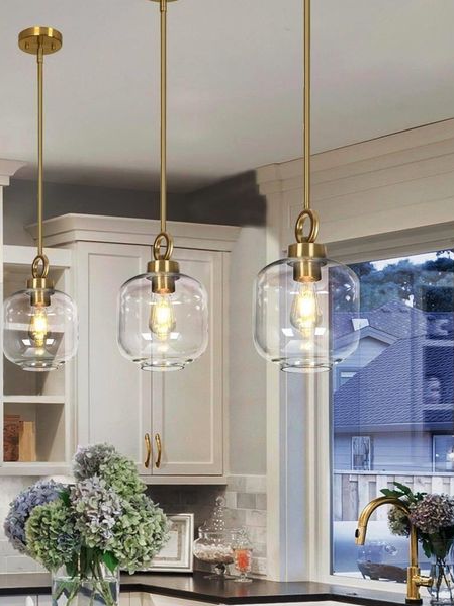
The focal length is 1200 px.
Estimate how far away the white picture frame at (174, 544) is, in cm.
533.2
